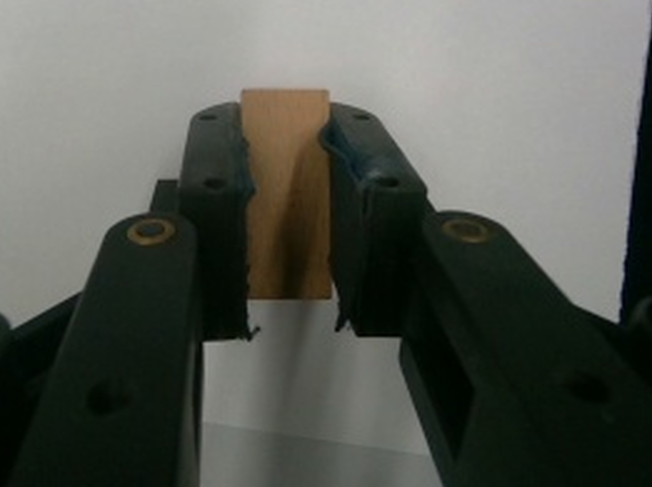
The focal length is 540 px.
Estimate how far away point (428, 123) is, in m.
0.11
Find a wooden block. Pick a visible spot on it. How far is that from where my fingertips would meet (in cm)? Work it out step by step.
Where the fingertips would meet: at (276, 164), depth ≈ 10.8 cm
Wooden block: at (283, 113), depth ≈ 10.1 cm
Forward = object depth − fingertip depth = 10.1 − 10.8 = -0.7 cm
Right of the fingertips ≈ 0.1 cm
Down from the fingertips ≈ -0.9 cm
Straight-line distance = √(forward² + right² + down²) = √((-0.7)² + 0.1² + (-0.9)²) = 1.1 cm
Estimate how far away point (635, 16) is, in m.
0.12
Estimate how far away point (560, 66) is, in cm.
11.5
